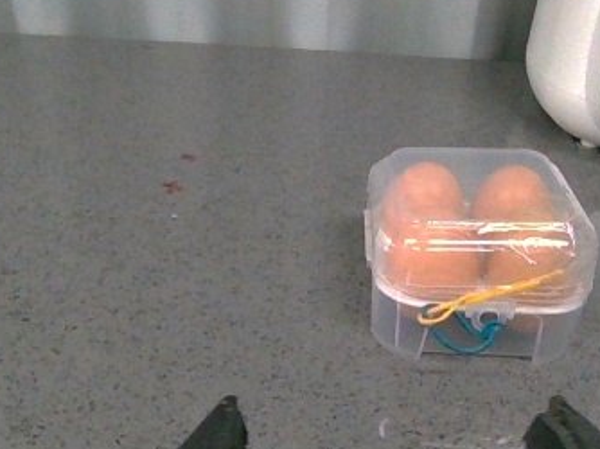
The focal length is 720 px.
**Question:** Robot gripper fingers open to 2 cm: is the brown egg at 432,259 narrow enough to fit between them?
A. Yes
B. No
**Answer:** B. No

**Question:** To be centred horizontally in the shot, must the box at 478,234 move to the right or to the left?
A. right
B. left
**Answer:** B. left

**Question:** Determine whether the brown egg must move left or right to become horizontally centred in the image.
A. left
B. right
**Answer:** A. left

